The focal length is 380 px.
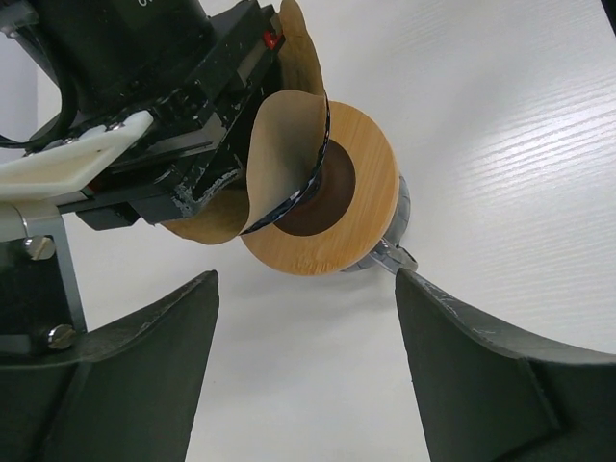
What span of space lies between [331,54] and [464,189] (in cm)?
19.0

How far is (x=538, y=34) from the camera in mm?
304

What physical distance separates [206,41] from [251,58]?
0.02 m

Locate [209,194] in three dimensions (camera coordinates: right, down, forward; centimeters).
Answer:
(-3.4, -1.3, 12.5)

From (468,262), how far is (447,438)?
0.23m

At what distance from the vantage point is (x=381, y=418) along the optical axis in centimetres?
31.2

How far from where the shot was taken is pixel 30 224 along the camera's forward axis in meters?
0.08

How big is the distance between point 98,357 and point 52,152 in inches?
2.22

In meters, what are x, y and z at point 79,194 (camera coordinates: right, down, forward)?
(-0.074, -0.013, 0.120)

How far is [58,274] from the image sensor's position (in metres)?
0.08

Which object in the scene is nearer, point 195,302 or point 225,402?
point 195,302

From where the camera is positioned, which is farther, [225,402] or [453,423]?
[225,402]

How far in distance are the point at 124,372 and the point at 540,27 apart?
0.38m

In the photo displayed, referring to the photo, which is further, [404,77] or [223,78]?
[404,77]

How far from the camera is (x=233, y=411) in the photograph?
0.37m

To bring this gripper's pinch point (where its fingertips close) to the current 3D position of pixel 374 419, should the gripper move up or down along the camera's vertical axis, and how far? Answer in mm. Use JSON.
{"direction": "down", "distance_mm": 138}

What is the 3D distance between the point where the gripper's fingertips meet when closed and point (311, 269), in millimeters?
94

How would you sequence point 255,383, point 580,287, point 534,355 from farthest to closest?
point 255,383 > point 580,287 > point 534,355

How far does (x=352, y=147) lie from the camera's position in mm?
243

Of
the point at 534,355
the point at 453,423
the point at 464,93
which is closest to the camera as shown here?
the point at 534,355

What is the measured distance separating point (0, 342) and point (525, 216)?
12.48 inches

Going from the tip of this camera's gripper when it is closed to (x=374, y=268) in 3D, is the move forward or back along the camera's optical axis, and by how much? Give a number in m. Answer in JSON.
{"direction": "forward", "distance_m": 0.182}

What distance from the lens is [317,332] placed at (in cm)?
34.4

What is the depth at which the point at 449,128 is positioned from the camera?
322 mm

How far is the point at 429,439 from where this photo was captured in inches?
4.33

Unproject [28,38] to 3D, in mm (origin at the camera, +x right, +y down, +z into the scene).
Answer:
(-83, -57, 109)

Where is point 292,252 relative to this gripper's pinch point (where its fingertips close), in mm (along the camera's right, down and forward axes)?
(-11, -5, 100)
